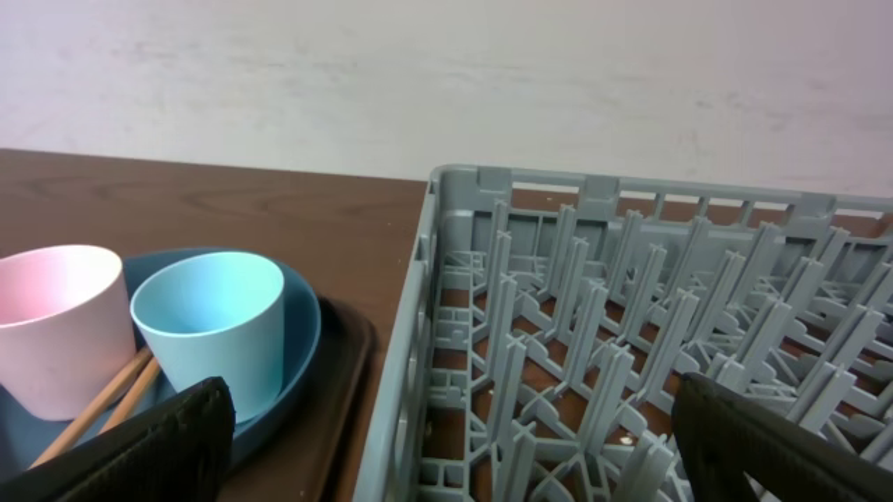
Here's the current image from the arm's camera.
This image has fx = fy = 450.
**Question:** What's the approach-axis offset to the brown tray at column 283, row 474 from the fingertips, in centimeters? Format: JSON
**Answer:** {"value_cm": 10.0}

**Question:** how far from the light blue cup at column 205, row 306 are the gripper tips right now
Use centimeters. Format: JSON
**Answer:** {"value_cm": 23.5}

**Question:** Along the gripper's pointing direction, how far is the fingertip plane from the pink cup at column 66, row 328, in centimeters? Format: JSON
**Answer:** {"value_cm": 11.7}

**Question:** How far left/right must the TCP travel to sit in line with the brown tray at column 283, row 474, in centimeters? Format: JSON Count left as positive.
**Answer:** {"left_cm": 8.7}

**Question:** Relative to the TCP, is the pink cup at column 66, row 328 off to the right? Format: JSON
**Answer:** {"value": false}

